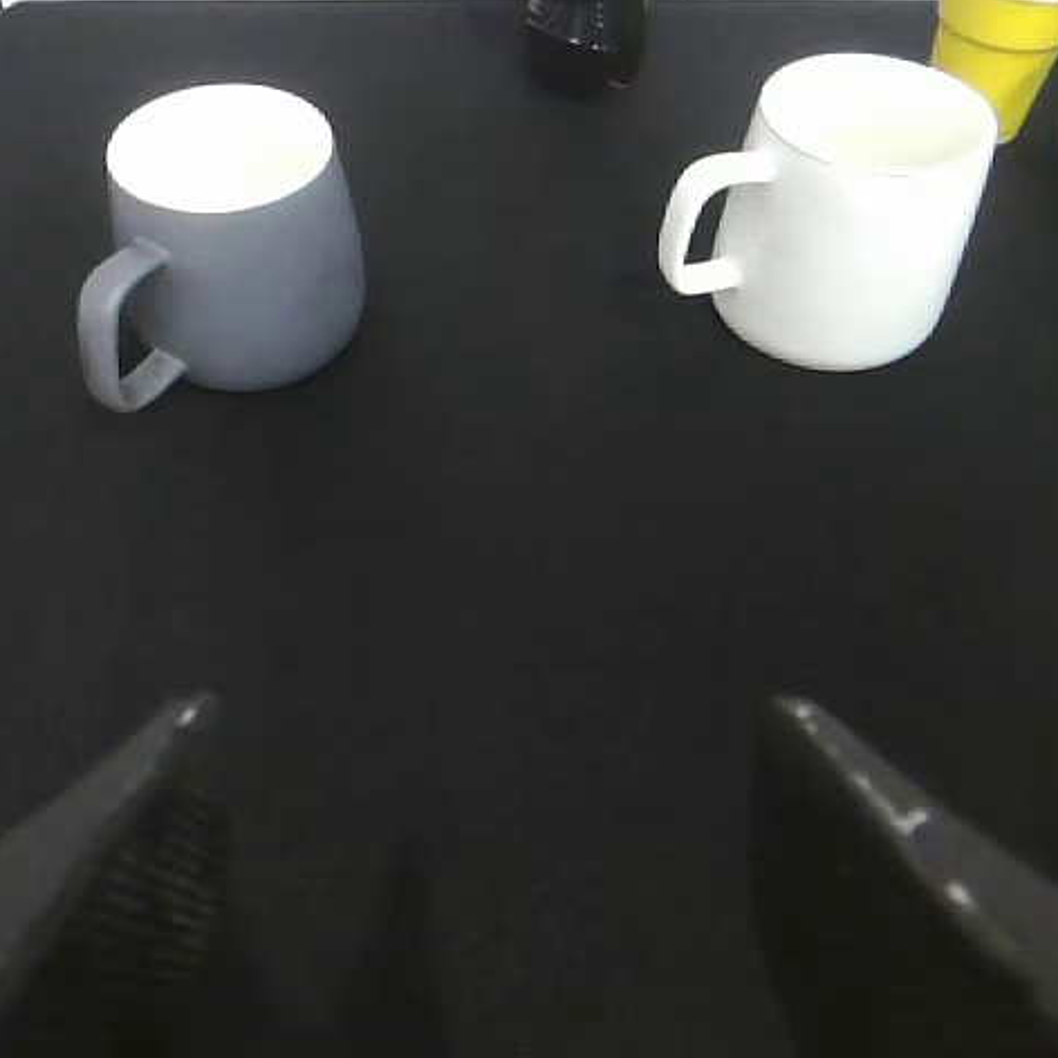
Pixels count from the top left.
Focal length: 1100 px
grip width for the grey mug near (229, 240) (centimetres): 9.0
